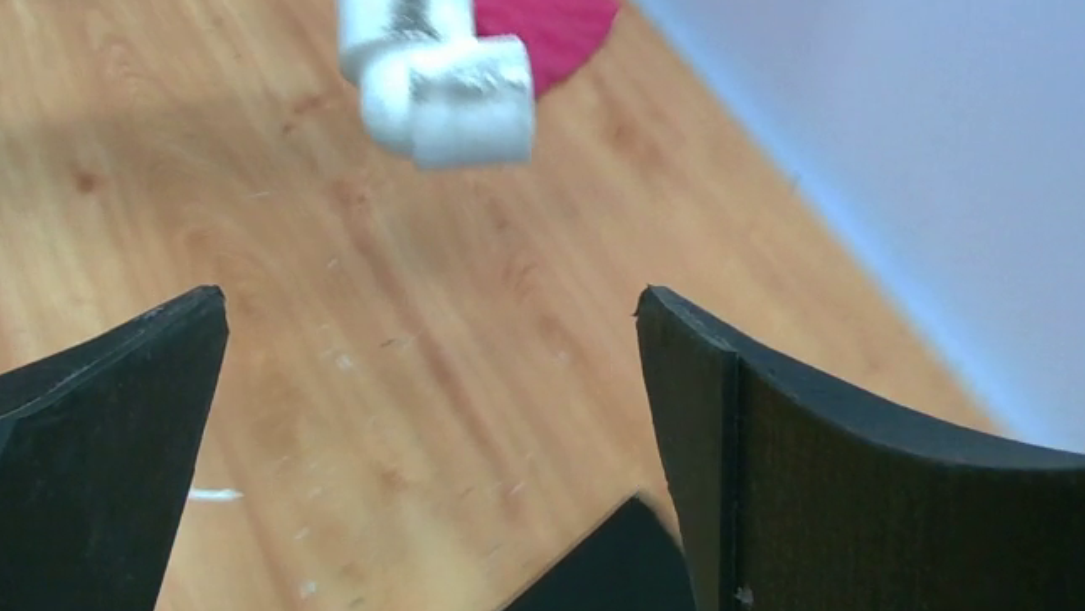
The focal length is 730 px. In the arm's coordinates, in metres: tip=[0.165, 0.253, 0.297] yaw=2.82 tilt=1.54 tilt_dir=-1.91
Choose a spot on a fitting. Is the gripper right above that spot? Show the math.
Fitting: at (441, 79)
Spot straight below the gripper: (256, 586)
Error right in the image ≈ -0.002 m
Error up in the image ≈ 0.056 m
Image right, in the arm's axes = (cos(yaw), sin(yaw)) = (cos(2.82), sin(2.82)) = (-0.949, 0.316)
Image up, in the arm's axes = (-sin(yaw), cos(yaw)) = (-0.316, -0.949)
Move = error right · image right + error up · image up = -0.002 · (-0.949, 0.316) + 0.056 · (-0.316, -0.949) = (-0.016, -0.054) m
New position = tip + move = (0.165, 0.253) + (-0.016, -0.054) = (0.149, 0.199) m
Distance to move = √((-0.016)² + (-0.054)²) = 0.056 m
Lined up (within 0.02 m)? 0.056 ≥ 0.02, so no
